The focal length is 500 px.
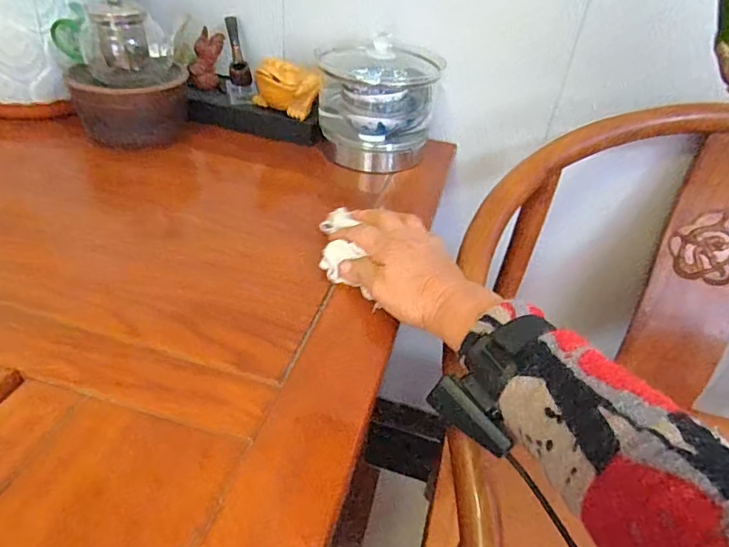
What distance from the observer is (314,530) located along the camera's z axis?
286 mm

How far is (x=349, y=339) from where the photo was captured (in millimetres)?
402

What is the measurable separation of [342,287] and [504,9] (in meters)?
0.478

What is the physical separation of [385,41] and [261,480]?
1.731ft

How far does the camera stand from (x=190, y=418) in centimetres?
33.4

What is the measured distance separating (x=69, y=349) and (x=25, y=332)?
0.038 metres

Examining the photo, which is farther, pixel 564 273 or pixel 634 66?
pixel 564 273

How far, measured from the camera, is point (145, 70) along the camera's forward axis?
0.609 m

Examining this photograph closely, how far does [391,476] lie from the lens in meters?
0.996

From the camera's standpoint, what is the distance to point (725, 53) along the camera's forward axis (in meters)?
0.233

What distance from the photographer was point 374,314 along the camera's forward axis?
42.6cm

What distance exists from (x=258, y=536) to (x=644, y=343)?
632 mm

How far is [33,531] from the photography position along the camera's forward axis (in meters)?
0.271

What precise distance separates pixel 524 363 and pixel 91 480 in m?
0.274

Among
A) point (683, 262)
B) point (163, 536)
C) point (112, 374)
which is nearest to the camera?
point (163, 536)

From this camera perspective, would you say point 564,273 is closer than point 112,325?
No

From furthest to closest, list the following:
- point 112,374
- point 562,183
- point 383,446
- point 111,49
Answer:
point 383,446
point 562,183
point 111,49
point 112,374

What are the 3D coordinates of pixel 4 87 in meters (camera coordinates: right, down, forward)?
(-0.458, -0.236, 0.634)

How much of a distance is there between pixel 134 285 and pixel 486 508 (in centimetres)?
34.8

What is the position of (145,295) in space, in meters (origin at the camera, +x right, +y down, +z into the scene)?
(-0.186, 0.019, 0.423)

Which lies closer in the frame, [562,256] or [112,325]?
[112,325]

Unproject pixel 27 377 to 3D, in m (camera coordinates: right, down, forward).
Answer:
(-0.239, 0.074, 0.353)

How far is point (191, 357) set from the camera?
0.374 meters
